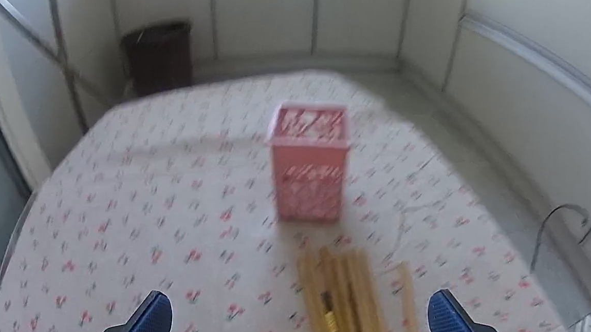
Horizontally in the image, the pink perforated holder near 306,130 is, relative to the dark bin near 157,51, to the right.
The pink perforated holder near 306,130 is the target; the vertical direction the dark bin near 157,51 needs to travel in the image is down.
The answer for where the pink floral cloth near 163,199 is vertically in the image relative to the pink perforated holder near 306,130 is down.
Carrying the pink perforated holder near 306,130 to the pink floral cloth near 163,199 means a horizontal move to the left in the frame.
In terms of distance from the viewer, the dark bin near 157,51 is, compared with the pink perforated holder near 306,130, farther.
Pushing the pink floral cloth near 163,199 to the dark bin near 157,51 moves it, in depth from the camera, farther
